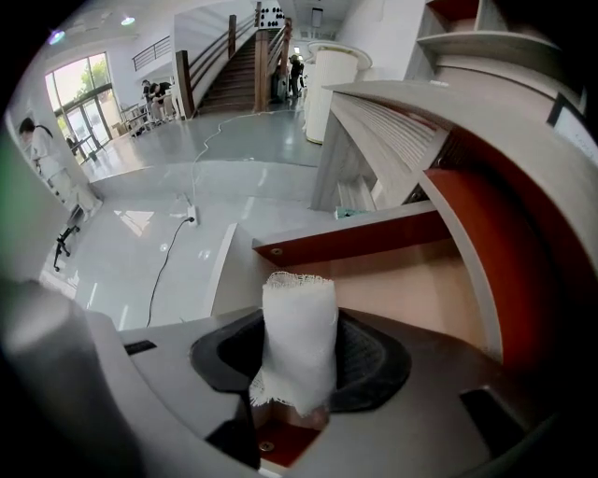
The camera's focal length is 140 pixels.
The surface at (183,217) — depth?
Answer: approximately 32.2 in
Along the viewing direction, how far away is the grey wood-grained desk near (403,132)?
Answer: approximately 3.6 in
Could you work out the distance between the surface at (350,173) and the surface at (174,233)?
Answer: approximately 45.5 in
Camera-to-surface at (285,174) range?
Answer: approximately 33.6 in
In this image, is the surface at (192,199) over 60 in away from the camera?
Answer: no
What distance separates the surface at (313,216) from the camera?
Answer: approximately 37.4 in
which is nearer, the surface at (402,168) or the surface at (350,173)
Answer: the surface at (402,168)
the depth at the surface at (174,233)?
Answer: approximately 29.2 in
